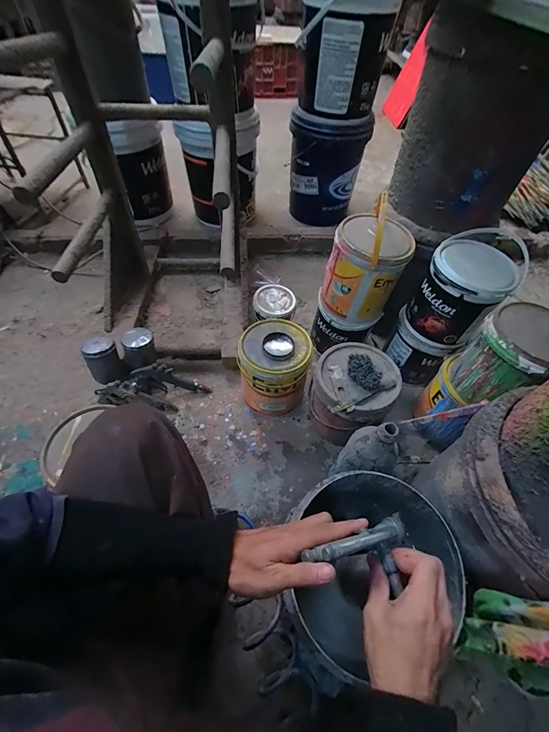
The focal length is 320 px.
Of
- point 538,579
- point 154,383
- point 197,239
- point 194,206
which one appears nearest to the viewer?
point 538,579

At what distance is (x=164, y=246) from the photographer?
1311 mm

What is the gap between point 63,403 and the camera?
2.935ft

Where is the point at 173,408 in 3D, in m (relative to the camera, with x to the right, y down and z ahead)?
(-0.278, 0.117, 0.880)

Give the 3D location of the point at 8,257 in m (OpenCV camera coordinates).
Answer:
(-1.083, -0.442, 1.302)

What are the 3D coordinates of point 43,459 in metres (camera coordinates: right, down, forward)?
(-0.437, 0.177, 0.606)

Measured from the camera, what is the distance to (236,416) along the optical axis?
2.925 ft

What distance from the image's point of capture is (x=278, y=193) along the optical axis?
159.7 cm

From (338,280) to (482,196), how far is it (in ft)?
1.150

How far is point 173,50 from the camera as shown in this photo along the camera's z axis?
95.0cm

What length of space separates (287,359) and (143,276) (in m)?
0.712

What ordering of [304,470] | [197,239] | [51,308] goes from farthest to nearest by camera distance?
1. [197,239]
2. [51,308]
3. [304,470]

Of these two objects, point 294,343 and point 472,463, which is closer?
point 472,463

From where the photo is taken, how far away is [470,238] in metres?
0.765

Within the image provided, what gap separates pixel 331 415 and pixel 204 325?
1.865ft

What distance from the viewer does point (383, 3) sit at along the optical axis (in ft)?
2.982

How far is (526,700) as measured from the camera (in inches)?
22.57

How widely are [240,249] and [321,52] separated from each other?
682 millimetres

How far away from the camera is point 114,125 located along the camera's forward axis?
3.457 feet

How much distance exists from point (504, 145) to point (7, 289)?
1.568 m

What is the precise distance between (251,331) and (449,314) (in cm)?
46.9

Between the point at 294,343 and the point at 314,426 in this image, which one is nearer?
the point at 294,343

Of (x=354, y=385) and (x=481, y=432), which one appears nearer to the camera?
(x=481, y=432)
